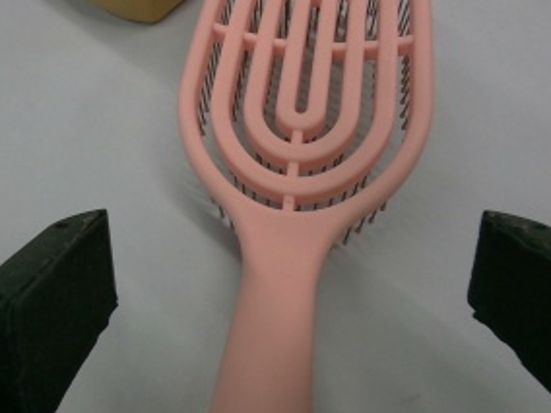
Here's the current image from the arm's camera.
depth from camera for the pink hairbrush seen at (299, 146)
11.8 cm
In this image, which is closer: the surface at (78, 353) or the surface at (200, 152)?
The surface at (78, 353)
What's the camera depth reading for the surface at (495, 22)?
19.1 cm
Distance, the pink hairbrush seen at (299, 146) to the surface at (8, 14)?
14.9 cm
Can you tell me which is farther away, the surface at (218, 115) or the surface at (140, 136)?
The surface at (140, 136)
